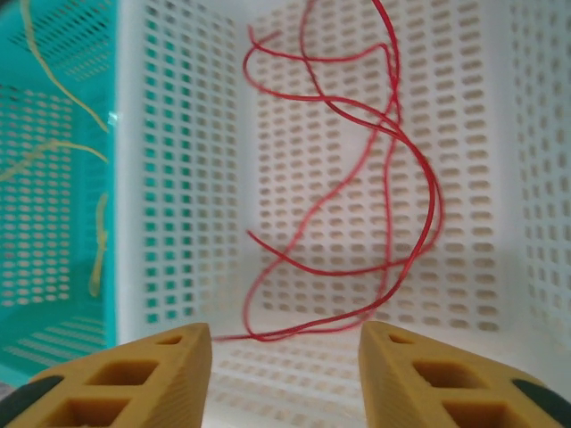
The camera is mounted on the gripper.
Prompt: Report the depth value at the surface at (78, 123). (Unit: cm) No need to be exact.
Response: around 45 centimeters

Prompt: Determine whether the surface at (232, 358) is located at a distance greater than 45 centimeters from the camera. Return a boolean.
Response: false

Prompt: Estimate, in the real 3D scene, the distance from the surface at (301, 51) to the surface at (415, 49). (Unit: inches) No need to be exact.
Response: around 4 inches

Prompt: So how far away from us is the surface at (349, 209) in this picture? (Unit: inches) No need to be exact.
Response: around 10 inches

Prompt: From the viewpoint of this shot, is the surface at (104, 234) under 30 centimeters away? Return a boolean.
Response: false

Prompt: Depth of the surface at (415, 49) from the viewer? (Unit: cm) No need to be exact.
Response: around 24 centimeters

